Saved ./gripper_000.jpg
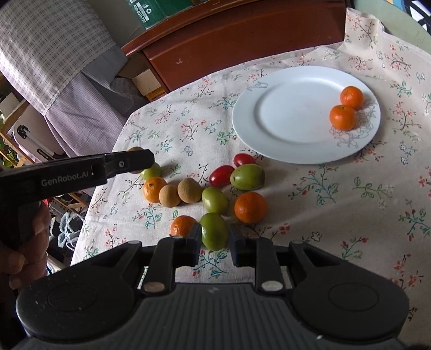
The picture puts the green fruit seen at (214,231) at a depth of 0.14 metres.
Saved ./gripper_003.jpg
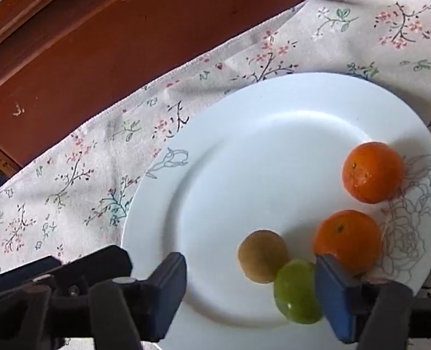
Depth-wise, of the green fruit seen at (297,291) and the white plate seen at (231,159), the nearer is the green fruit.
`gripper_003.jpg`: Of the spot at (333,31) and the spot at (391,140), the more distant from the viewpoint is the spot at (333,31).
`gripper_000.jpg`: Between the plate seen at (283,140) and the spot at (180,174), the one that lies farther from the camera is the spot at (180,174).
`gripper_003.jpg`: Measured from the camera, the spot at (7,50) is 0.32 metres away.
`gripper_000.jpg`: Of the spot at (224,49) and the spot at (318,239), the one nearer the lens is the spot at (318,239).
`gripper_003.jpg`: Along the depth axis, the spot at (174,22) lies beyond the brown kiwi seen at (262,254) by 0.13 metres.
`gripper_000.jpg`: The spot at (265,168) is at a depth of 0.22 metres.
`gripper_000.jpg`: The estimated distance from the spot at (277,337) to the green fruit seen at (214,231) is 0.11 metres.
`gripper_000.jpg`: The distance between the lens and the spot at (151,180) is 0.25 metres.
